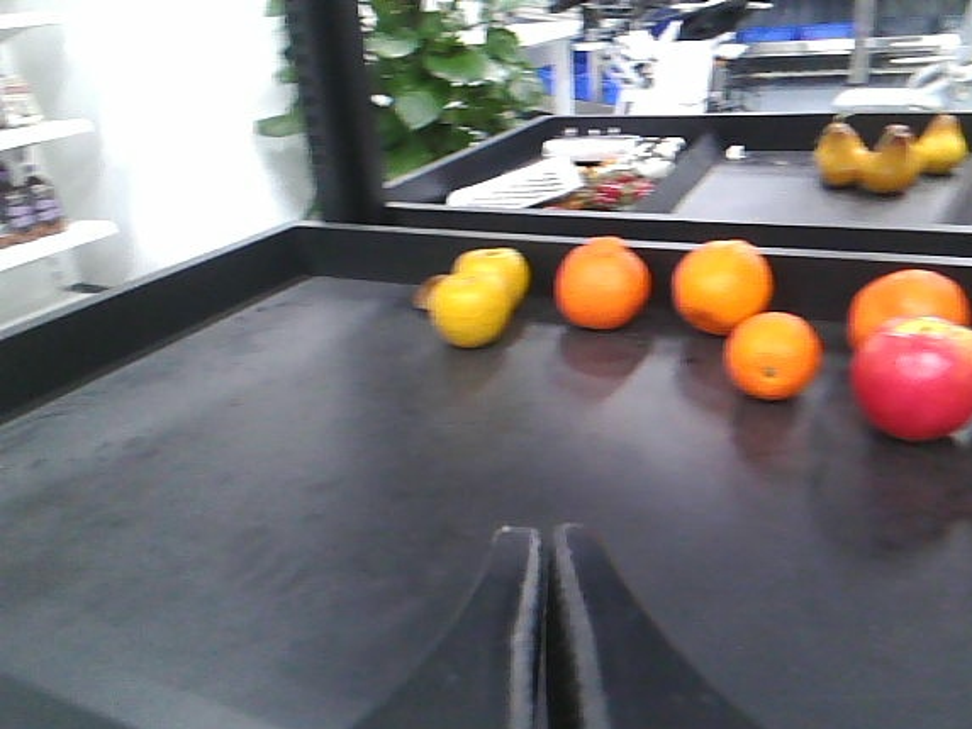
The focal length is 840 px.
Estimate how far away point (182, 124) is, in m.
2.595
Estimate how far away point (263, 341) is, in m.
0.941
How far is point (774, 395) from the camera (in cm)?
71.5
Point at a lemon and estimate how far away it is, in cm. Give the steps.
Position in the image: (469, 304)
Edges: (430, 319), (509, 299)
Size in the image = √((509 - 430)² + (319 - 299)²) = 81 px
Physical size ≈ 8.5 cm
Distance from the camera = focal length · physical size / size in the image = 840 · 8.5 / 81 = 88.1 cm
